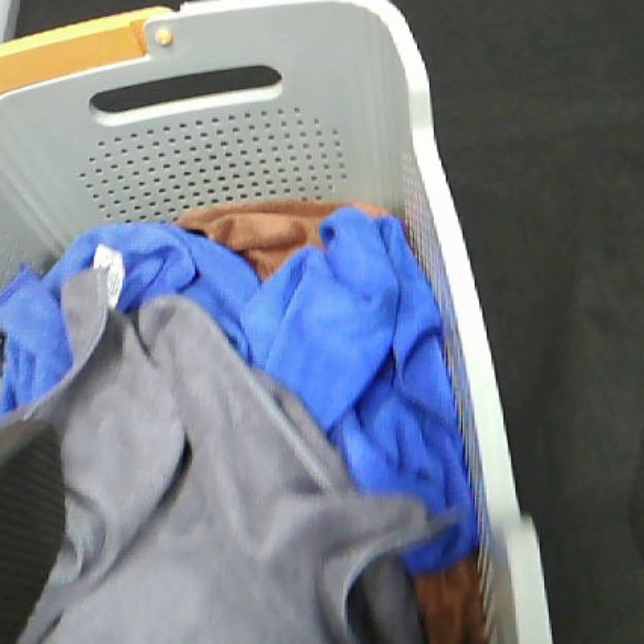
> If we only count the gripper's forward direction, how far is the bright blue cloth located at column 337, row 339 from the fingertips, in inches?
10.5 inches.
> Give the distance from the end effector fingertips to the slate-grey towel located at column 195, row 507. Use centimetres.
25.4 centimetres.
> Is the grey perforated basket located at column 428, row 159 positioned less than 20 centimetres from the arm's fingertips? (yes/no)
No.
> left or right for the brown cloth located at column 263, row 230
Left.
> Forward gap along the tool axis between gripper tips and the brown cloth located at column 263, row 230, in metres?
0.382 metres.
